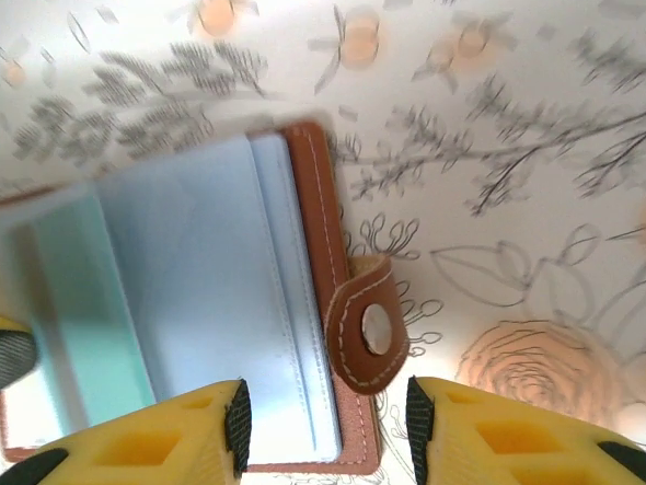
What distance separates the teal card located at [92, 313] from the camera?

5.8 inches

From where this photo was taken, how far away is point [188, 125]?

5.4 inches

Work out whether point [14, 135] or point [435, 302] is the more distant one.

point [14, 135]

